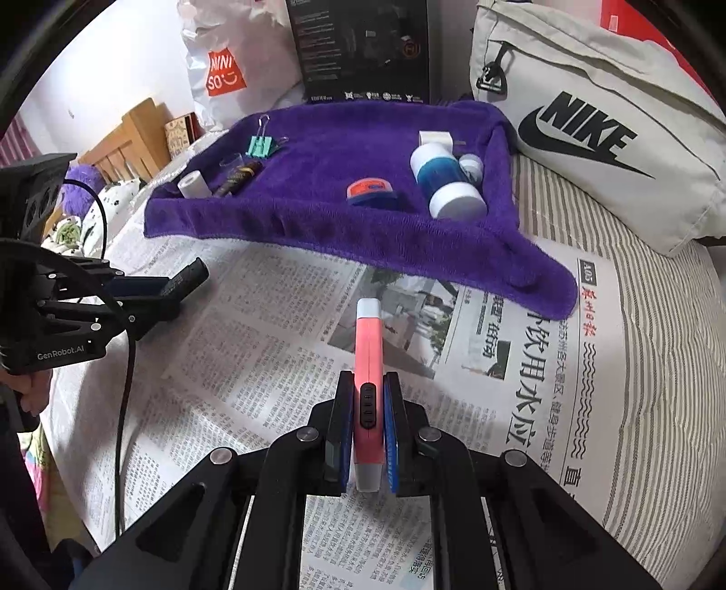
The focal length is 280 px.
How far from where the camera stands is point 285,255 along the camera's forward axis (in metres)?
0.191

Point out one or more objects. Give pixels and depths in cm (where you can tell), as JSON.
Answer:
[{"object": "striped bed sheet", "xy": [657, 363]}, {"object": "dark stub", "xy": [188, 277], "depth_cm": 16.8}, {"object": "pink utility knife", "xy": [369, 358], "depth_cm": 11.6}]

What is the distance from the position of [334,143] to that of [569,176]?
0.255 meters

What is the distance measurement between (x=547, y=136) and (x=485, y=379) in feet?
0.795

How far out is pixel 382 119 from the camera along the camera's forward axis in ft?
0.877

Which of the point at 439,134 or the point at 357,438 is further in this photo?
the point at 439,134

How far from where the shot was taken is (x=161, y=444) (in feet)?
0.397

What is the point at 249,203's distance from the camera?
0.173m

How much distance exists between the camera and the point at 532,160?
0.237 m

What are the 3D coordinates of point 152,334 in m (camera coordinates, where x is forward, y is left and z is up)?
(0.166, 0.166, -0.020)

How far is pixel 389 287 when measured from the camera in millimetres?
168

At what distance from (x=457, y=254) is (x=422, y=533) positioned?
0.141 m

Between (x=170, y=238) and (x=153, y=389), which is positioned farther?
(x=170, y=238)

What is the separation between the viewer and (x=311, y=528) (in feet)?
0.320

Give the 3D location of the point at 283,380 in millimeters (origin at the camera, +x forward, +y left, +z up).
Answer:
(143, 46, -39)

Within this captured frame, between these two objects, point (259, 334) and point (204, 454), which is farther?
point (259, 334)

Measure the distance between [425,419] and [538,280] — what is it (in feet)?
0.323

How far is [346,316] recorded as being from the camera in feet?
0.524
